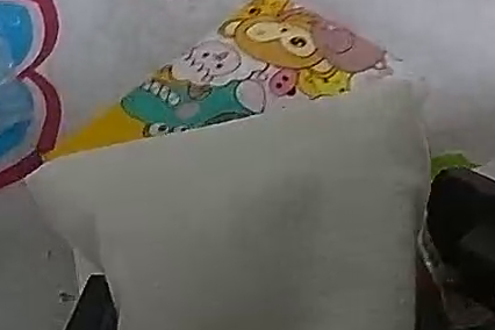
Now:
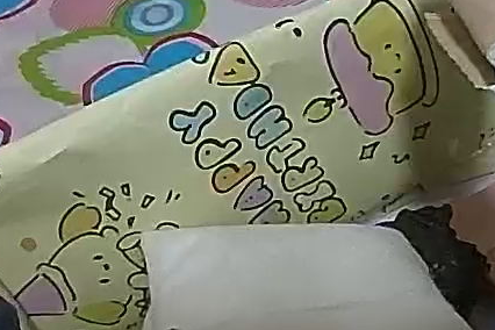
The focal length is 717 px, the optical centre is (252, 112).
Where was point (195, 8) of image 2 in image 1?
out of view
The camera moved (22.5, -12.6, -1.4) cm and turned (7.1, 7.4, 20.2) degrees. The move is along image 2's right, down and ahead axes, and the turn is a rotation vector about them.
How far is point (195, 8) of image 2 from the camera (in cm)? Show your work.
In image 1: out of view, so can't triangulate
Depth: about 36.1 cm
